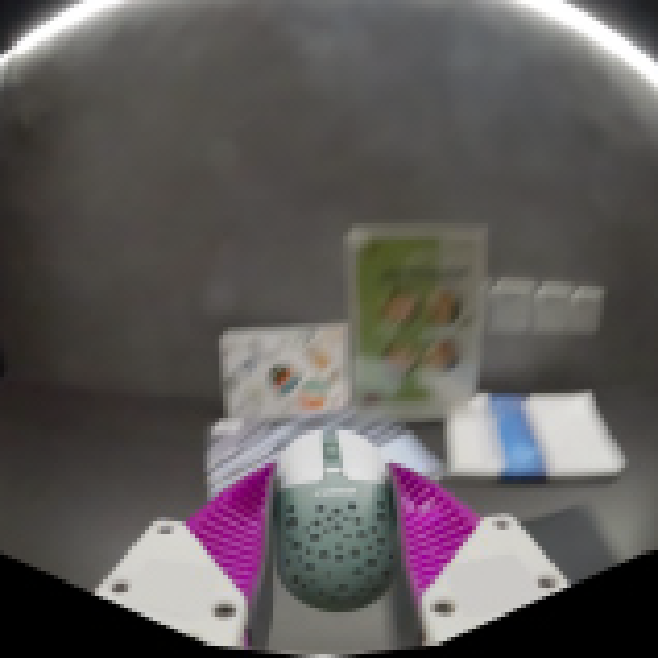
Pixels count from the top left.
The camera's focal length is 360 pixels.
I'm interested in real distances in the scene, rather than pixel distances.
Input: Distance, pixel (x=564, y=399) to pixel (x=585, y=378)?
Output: about 0.154 m
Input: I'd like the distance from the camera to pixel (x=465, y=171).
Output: about 0.560 m
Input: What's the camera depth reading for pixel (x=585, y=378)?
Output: about 0.677 m
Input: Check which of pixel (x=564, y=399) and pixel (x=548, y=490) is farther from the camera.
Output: pixel (x=564, y=399)
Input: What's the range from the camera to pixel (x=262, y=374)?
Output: about 0.608 m
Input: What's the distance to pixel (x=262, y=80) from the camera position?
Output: about 0.512 m
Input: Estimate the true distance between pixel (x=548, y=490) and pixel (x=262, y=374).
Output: about 0.496 m
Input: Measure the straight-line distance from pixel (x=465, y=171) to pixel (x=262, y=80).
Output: about 0.389 m
